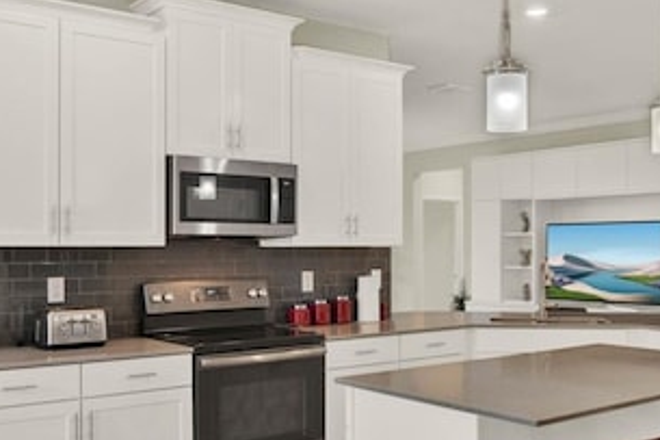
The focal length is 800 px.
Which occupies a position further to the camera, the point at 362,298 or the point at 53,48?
the point at 362,298

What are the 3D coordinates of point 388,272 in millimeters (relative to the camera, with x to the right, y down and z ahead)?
(397, 353, 5400)

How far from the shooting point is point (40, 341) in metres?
3.71

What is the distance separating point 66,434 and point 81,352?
0.37 meters

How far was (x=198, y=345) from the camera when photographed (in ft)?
12.3

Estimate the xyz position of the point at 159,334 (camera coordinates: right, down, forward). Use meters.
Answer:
(-0.87, 0.59, 4.10)

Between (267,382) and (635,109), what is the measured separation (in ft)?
17.5

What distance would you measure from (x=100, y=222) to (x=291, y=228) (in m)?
1.06

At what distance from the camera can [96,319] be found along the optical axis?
12.4ft

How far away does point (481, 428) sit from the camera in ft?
7.60

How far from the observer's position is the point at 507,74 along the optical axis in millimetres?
2800

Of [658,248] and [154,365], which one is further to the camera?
[658,248]

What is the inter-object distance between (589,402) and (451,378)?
0.53m

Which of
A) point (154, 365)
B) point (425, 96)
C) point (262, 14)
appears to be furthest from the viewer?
point (425, 96)

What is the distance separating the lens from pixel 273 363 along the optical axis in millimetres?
3936

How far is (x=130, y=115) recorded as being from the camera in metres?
3.91

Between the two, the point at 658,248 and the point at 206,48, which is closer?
the point at 206,48

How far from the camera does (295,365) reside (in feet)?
13.2

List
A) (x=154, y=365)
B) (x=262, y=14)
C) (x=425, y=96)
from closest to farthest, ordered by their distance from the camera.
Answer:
(x=154, y=365)
(x=262, y=14)
(x=425, y=96)

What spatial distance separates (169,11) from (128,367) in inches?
68.7

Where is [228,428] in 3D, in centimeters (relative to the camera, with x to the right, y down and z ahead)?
(-48, 99, 381)

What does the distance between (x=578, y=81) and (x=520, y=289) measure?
9.05ft

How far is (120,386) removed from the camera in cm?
351
